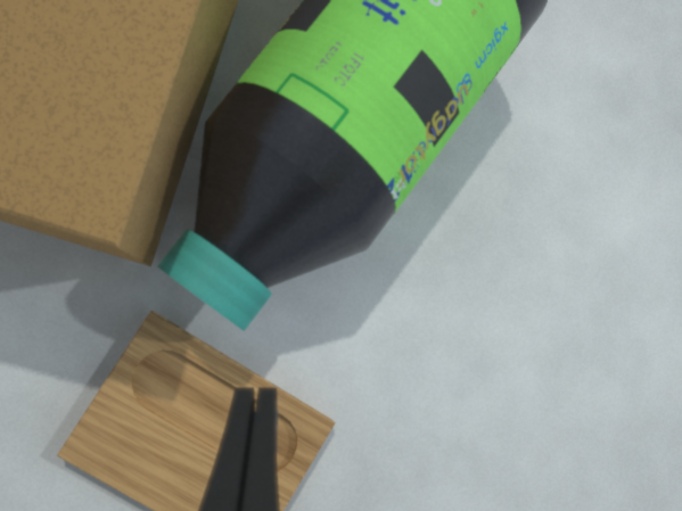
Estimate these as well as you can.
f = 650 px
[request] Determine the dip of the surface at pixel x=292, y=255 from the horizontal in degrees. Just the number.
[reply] 50
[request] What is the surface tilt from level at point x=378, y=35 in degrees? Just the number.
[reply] 7
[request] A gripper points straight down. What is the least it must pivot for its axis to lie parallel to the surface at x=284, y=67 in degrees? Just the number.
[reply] 50
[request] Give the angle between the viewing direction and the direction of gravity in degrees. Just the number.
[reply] 12
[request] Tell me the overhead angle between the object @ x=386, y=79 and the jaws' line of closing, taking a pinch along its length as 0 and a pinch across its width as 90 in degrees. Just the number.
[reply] 53
